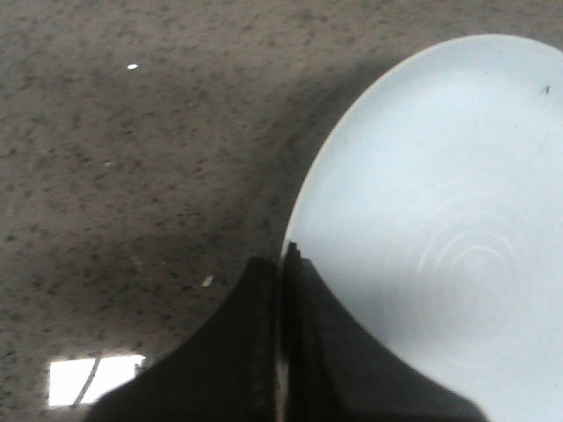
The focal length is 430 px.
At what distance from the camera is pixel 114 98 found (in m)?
0.183

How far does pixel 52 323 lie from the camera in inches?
6.60

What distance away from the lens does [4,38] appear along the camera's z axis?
18.0cm

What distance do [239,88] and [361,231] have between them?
85 millimetres

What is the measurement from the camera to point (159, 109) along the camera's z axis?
7.32 inches

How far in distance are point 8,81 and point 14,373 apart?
0.377 feet

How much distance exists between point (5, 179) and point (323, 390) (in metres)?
0.160

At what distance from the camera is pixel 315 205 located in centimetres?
15.5

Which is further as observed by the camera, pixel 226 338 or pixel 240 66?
pixel 240 66

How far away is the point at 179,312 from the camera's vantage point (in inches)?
6.96

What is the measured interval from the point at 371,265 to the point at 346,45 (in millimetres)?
108

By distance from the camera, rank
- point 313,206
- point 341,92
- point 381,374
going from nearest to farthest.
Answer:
point 381,374 → point 313,206 → point 341,92

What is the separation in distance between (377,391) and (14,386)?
15.8 cm

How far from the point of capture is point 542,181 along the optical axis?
0.188 m

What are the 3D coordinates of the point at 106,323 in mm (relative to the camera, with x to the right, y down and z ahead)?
(-69, 52, 171)

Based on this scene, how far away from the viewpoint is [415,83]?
169 mm

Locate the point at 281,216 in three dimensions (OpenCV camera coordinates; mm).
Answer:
(-1, 11, 192)

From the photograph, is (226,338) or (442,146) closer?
(226,338)

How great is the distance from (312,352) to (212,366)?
19mm

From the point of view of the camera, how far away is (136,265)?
6.93 inches

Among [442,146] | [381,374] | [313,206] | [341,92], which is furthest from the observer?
[341,92]

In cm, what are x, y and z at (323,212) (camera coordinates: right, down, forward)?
(1.5, 0.8, 15.6)

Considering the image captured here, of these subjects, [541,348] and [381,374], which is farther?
[541,348]
